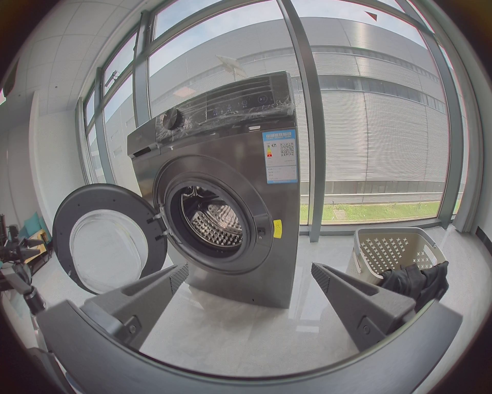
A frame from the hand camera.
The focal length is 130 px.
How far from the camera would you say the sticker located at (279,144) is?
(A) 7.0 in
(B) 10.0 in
(B) 10.0 in
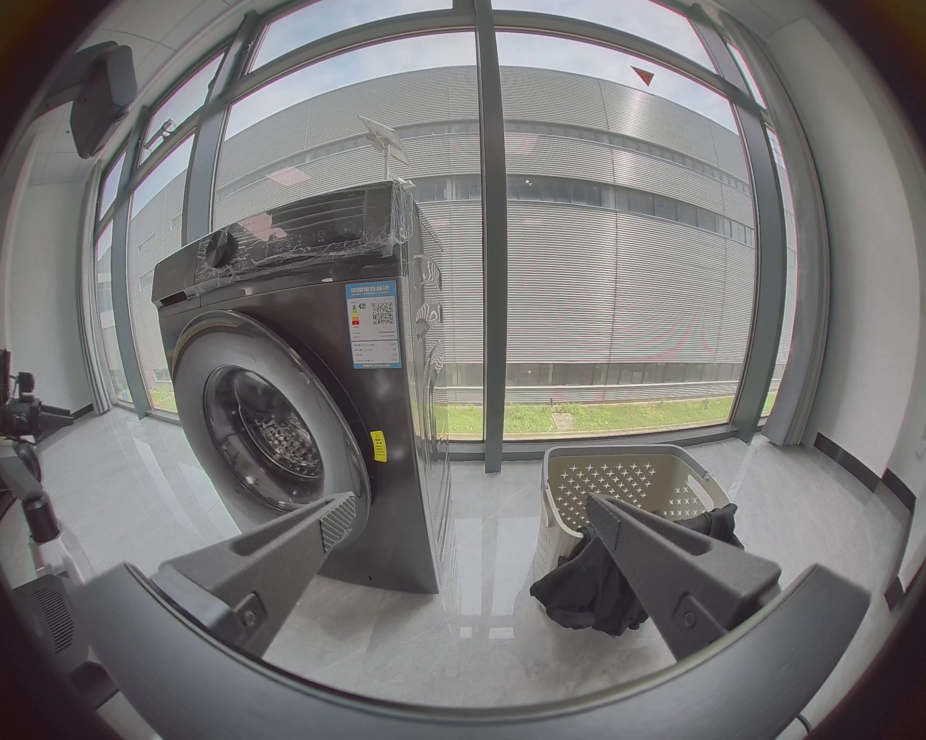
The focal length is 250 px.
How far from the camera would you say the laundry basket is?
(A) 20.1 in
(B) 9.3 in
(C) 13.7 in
(A) 20.1 in
